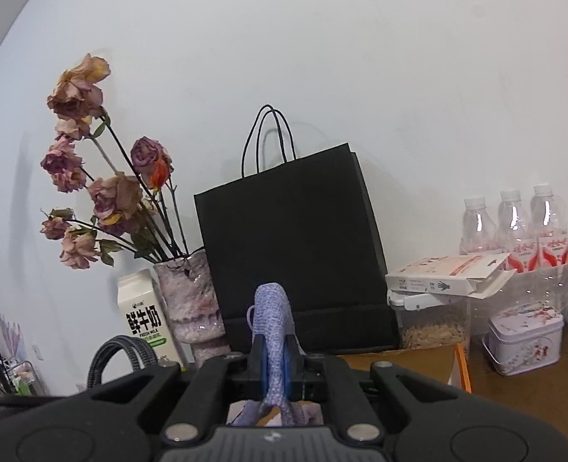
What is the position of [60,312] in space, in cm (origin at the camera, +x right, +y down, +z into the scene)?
(-83.1, 27.6, 89.9)

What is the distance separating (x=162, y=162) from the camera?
0.352 m

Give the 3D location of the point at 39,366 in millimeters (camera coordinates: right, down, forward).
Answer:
(-1299, 670, 1133)

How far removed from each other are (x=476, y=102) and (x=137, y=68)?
2.316ft

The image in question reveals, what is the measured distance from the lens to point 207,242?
1.518 ft

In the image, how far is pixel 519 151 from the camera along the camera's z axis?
36.9 centimetres

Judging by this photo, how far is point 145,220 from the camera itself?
45.4 centimetres

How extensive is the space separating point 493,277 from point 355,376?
1.025 feet

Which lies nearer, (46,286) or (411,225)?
(411,225)

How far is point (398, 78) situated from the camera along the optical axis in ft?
1.395

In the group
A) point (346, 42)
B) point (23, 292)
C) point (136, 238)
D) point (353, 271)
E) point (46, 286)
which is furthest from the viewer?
point (23, 292)

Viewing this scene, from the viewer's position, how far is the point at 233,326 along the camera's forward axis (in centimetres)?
46.3

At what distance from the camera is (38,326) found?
102.2 cm

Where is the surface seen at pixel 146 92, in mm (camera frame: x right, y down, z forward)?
(-306, -325, 607)

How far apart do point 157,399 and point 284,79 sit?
0.528 metres

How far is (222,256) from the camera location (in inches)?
17.95

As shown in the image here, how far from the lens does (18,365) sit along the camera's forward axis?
1.170m

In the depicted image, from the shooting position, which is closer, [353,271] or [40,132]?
[353,271]

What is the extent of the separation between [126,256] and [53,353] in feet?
2.707

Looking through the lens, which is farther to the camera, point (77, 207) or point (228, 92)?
point (77, 207)

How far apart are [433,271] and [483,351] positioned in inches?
6.51

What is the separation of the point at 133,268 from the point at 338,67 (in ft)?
2.059

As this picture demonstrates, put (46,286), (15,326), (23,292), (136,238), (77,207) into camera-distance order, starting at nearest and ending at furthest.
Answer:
(136,238), (77,207), (46,286), (23,292), (15,326)
